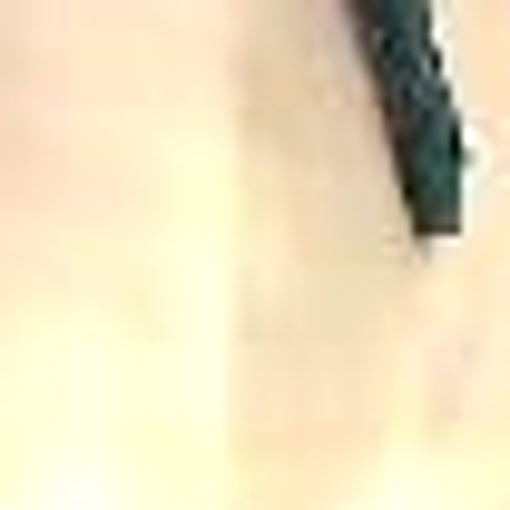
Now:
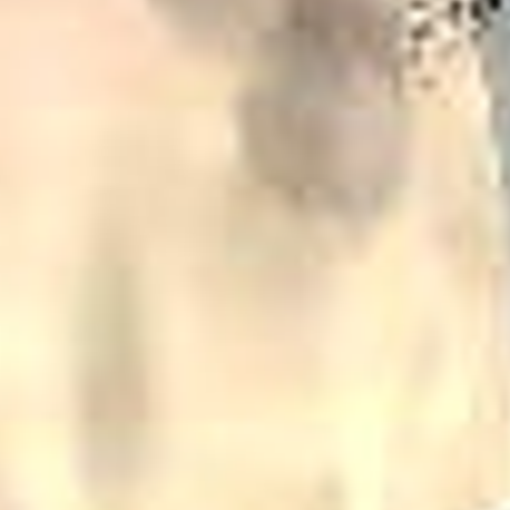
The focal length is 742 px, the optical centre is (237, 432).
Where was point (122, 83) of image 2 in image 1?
[210, 100]
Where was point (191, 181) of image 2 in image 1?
[268, 208]
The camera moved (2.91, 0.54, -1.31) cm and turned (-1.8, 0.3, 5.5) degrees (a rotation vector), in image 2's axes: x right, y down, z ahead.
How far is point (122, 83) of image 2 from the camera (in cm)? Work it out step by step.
Same point in image 1: (210, 100)
Lens distortion: too large to triangulate
Estimated depth ≈ 38.0 cm
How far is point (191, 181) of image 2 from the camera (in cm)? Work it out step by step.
Same point in image 1: (268, 208)
Lens distortion: too large to triangulate
Estimated depth ≈ 41.4 cm
